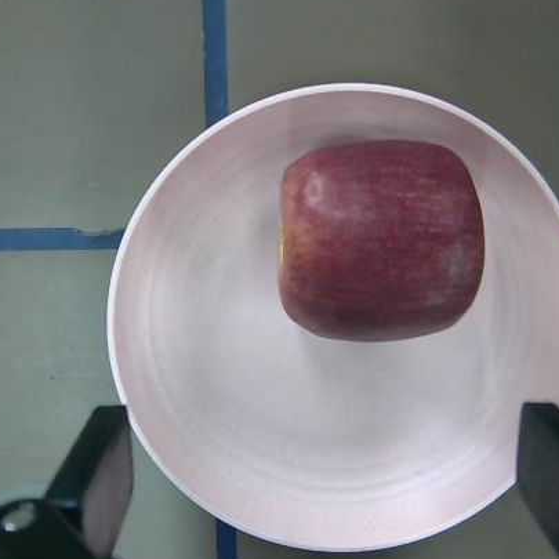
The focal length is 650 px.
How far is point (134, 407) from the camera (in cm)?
26.9
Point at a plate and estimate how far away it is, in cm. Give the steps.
Location: (315, 442)
Edges: (208, 509), (482, 122)
Apparent size = √((482 - 208)² + (509 - 122)²) = 474 px
Physical size ≈ 19.3 cm
Distance = focal length × physical size / apparent size = 650 × 19.3 / 474 = 26.5 cm
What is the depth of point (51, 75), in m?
0.270
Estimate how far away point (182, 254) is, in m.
0.272
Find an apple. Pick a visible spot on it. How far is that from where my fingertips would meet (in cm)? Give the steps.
Where the fingertips would meet: pixel (322, 423), depth ≈ 15.9 cm
Apple: pixel (383, 244), depth ≈ 19.9 cm
Ahead = object depth - fingertip depth = 19.9 - 15.9 = 4.0 cm
Right of the fingertips ≈ 2.1 cm
Down from the fingertips ≈ -4.5 cm
Distance = √(ahead² + right² + down²) = √(4.0² + 2.1² + (-4.5)²) = 6.4 cm
